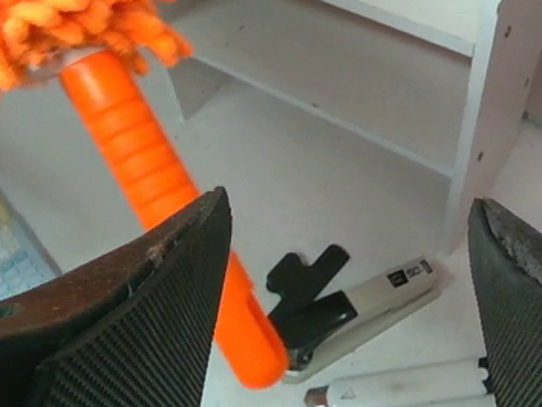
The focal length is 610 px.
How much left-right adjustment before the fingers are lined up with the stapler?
My estimate is 2.5 cm left.
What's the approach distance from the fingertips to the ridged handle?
Looks like 6.5 cm.
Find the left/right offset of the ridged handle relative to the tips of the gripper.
Probably 8.8 cm left.
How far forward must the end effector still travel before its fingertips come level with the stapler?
Approx. 9.6 cm.
